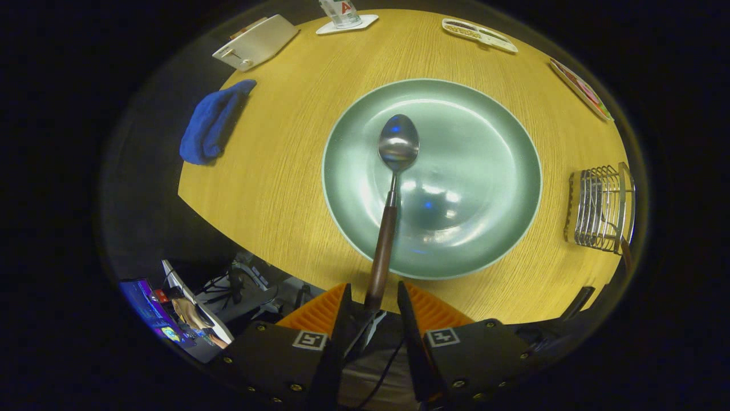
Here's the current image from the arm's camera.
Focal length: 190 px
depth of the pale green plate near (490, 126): 5.8 inches
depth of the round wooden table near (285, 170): 8.7 inches
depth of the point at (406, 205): 7.0 inches
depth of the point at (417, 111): 6.7 inches
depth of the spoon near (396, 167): 6.7 inches
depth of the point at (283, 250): 8.9 inches
